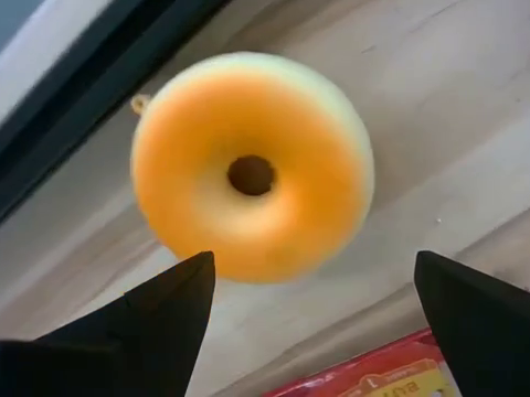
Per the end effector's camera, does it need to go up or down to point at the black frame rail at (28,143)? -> up
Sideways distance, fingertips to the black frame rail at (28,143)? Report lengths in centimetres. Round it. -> left 10
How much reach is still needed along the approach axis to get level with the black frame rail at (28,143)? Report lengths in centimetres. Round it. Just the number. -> 3
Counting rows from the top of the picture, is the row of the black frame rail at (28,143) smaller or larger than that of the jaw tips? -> smaller
